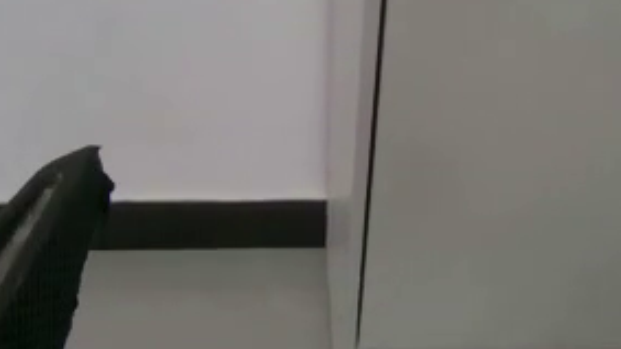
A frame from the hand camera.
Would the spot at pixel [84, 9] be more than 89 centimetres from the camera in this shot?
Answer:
no
